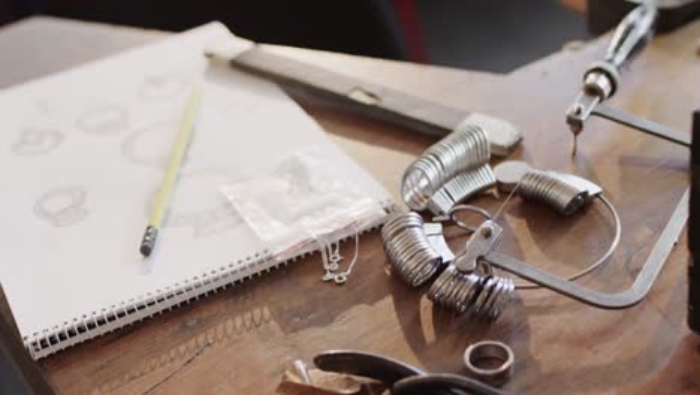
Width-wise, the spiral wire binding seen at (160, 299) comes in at 0.011 m.
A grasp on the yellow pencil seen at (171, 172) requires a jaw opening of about 0.007 m.
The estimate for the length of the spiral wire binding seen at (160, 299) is 0.206 m.
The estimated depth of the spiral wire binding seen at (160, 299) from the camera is 0.776 m.
